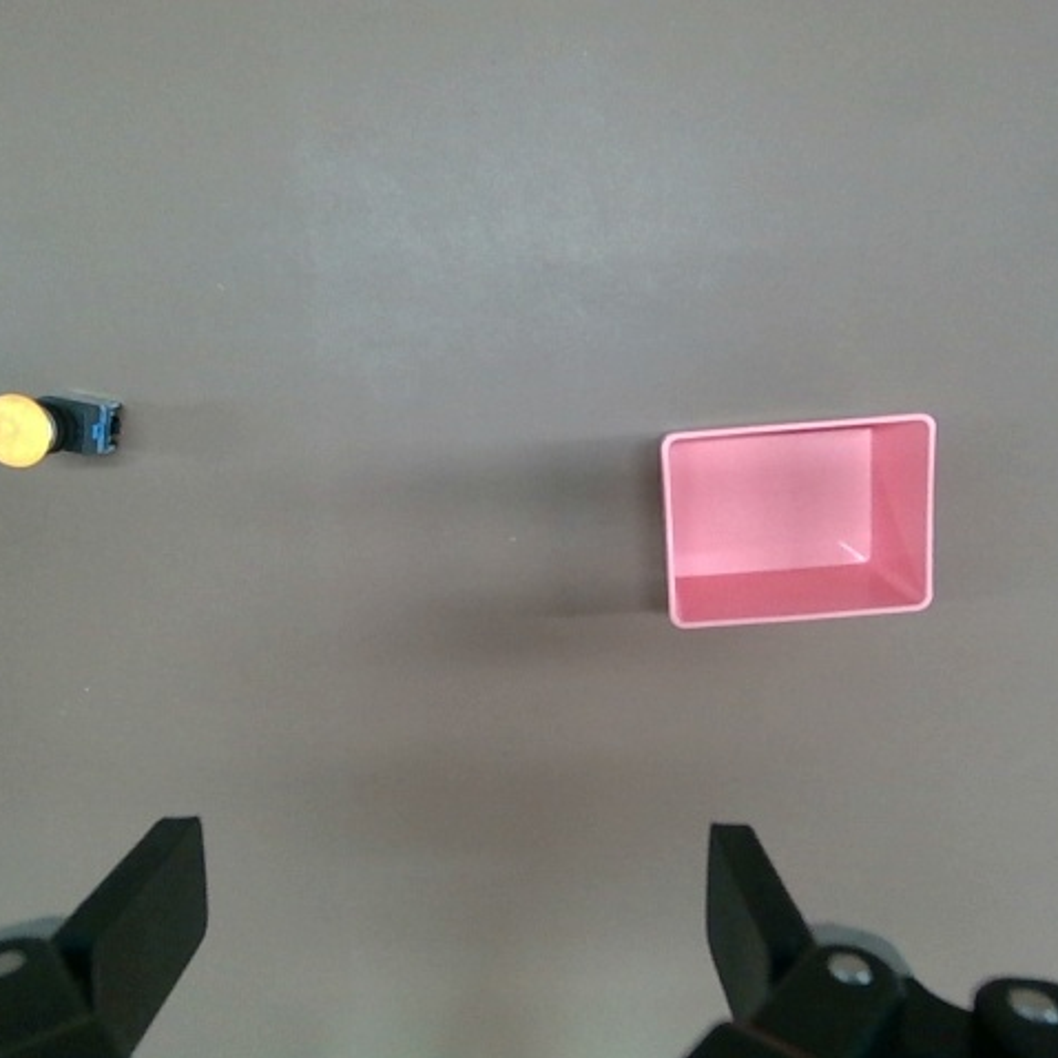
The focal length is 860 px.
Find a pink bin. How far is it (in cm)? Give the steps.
Pixel: (804, 519)
Opposite edges: (666, 531), (931, 511)
Size in pixels = √((931 − 666)² + (531 − 511)²) = 266 px
Physical size ≈ 15.0 cm
Distance = focal length × physical size / size in pixels = 860 × 15.0 / 266 = 48.5 cm
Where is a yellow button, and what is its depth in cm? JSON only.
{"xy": [16, 428], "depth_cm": 45.4}
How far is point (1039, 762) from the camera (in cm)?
55.9
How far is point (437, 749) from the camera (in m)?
0.570
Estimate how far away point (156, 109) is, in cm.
48.9
